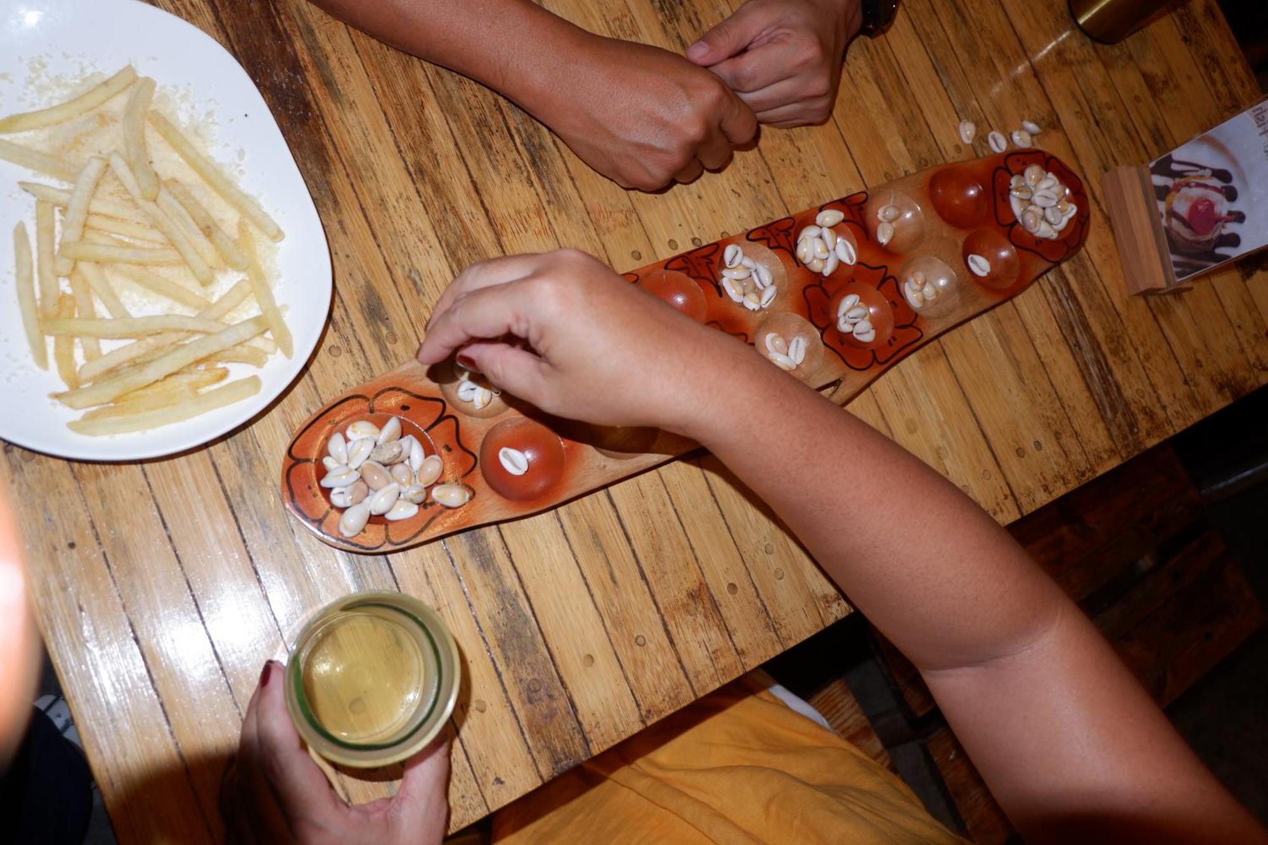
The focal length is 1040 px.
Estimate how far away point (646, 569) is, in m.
0.57
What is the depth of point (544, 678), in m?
0.55
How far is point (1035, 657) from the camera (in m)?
0.52
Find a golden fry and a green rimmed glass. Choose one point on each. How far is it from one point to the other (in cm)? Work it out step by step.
Golden fry: pixel (162, 366), depth ≈ 49.5 cm
Green rimmed glass: pixel (371, 679), depth ≈ 50.5 cm
Gap in the image plane ≈ 18.0 cm
Depth gap = 50.5 - 49.5 = 1.0 cm
Total distance = sqrt(gap in the image plane^2 + depth gap^2) = sqrt(18.0^2 + 1.0^2) = 18.0 cm
